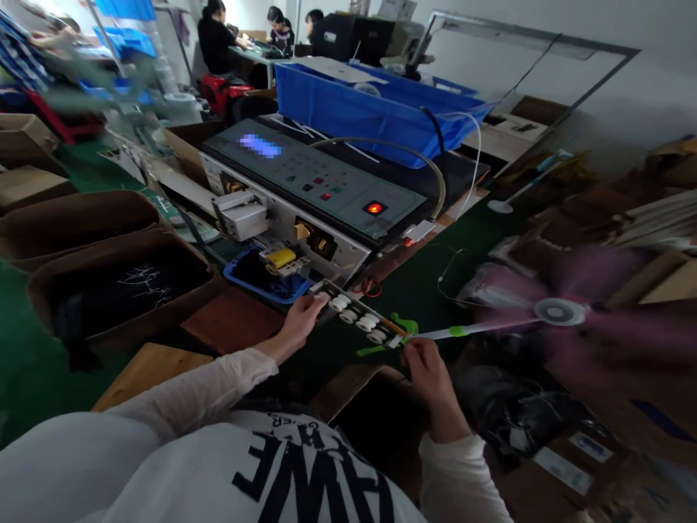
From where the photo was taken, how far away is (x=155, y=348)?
2.196ft

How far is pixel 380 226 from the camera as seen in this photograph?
1.145 ft

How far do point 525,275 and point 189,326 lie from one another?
2.142 meters

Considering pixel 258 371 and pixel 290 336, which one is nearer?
pixel 258 371

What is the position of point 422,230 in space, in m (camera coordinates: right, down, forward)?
(0.247, -0.139, 0.835)

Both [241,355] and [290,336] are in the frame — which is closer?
[241,355]

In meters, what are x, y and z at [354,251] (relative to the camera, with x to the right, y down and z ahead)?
(0.006, -0.021, 0.358)

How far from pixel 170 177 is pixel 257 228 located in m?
0.294

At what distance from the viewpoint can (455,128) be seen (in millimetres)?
400

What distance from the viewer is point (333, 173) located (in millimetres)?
389

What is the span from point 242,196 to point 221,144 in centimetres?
16.7

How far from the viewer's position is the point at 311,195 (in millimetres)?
372

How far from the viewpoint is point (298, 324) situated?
14.26 inches

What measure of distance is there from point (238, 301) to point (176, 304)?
32.9 cm

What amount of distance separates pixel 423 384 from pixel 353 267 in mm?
253

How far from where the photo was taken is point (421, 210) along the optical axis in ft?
1.231

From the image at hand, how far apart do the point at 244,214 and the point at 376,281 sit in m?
0.429

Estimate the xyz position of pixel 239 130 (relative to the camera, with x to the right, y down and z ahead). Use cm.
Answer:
(-21.6, -34.4, 42.8)

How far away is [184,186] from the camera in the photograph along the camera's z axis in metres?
0.470

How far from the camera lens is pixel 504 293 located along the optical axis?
167.3 cm
